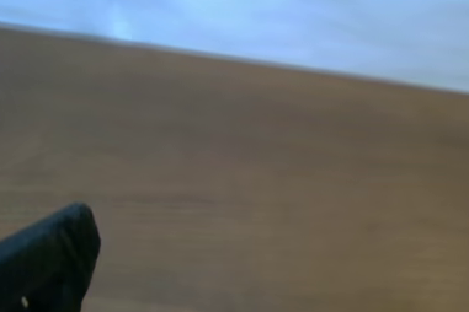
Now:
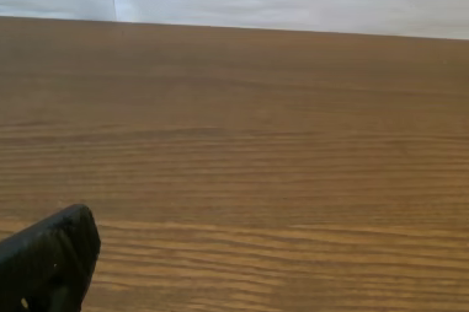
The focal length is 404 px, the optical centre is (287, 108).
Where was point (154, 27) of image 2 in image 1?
[150, 50]
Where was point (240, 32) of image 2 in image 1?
[235, 64]
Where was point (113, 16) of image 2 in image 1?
[110, 33]
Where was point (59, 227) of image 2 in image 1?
on the gripper
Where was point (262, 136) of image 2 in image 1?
[245, 205]
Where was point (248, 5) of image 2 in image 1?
[245, 39]
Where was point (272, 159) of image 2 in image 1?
[251, 234]
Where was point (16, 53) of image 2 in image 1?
[11, 76]
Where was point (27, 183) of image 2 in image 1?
hidden
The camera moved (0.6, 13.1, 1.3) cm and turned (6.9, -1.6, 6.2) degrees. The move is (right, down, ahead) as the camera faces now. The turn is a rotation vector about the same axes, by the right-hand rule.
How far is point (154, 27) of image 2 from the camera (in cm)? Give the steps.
In image 1: (150, 50)
Lens distortion: small
With the camera's turn undone = (150, 50) rotated by (-6.9, 1.6, -6.2) degrees = (161, 113)
Disparity in y = 113 - 27 = 86 px
Pixels from centre = 113 - 108 = 5 px
Depth = (focal length * move down - pixels from centre * move ahead) / disparity = (404 * 13.1 - 5 * 1.3) / 86 = (5292.4 - 6.5) / 86 = 5285.9 / 86 = 61.5 cm
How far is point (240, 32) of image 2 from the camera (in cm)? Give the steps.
In image 1: (235, 64)
Lens distortion: small
With the camera's turn undone = (235, 64) rotated by (-6.9, 1.6, -6.2) degrees = (245, 118)
Disparity in y = 118 - 32 = 86 px
Pixels from centre = 118 - 108 = 10 px
Depth = (focal length * move down - pixels from centre * move ahead) / disparity = (404 * 13.1 - 10 * 1.3) / 86 = (5292.4 - 13) / 86 = 5279.4 / 86 = 61.4 cm
